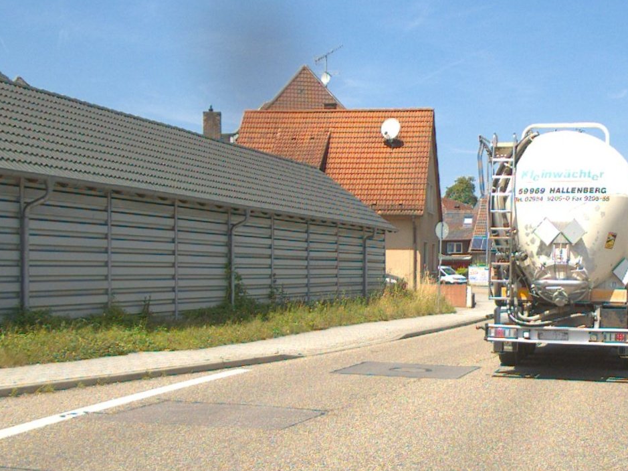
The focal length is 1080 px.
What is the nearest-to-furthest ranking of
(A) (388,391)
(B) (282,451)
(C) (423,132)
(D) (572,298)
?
(B) (282,451)
(A) (388,391)
(D) (572,298)
(C) (423,132)

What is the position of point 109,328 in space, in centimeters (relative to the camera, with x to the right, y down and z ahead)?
(-370, 163, 2032)

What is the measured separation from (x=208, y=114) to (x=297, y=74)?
19.8 feet

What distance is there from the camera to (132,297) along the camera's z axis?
72.1 ft

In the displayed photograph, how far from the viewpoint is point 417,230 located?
1925 inches

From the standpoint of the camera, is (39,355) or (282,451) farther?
(39,355)

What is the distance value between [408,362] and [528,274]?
3.72 m

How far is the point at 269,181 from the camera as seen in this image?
104 feet

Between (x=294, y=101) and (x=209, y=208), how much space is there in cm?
3937

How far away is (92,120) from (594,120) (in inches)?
484

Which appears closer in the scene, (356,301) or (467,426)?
(467,426)

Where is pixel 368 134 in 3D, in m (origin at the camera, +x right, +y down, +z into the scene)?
(2.67, -4.64, 52.49)

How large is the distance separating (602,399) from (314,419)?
4.41 meters

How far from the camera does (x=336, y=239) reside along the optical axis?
112ft

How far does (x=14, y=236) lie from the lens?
18370mm

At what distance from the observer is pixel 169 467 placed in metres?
8.85

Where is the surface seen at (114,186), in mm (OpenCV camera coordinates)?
(-3659, -841, 20692)

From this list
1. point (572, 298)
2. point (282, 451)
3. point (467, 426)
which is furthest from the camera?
point (572, 298)

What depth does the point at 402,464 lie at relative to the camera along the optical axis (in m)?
9.01

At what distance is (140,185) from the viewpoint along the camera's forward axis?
72.9ft

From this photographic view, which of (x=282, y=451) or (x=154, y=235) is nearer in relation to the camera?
(x=282, y=451)

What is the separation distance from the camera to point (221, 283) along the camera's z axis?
25.8 m

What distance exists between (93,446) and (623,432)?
5.34 m
